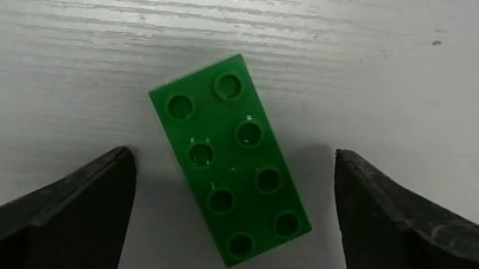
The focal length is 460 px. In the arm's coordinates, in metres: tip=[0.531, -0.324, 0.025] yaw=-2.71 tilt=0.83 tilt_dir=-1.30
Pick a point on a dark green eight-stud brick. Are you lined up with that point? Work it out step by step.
Dark green eight-stud brick: pixel (228, 159)
Going straight down, the gripper lands at: (232, 160)
Gap right in the image ≈ -0.002 m
Gap up in the image ≈ 0.001 m
Image right, in the arm's axes = (cos(yaw), sin(yaw)) = (cos(-2.71), sin(-2.71)) = (-0.908, -0.418)
Image up, in the arm's axes = (-sin(yaw), cos(yaw)) = (0.418, -0.908)
Move = gap right × image right + gap up × image up = -0.002 × (-0.908, -0.418) + 0.001 × (0.418, -0.908) = (0.002, 0.000) m
Target = tip + move = (0.531, -0.324) + (0.002, 0.000) = (0.533, -0.324) m
Distance to move = √(0.002² + 0.000²) = 0.002 m
Lined up (within 0.02 m)? 0.002 < 0.02, so yes
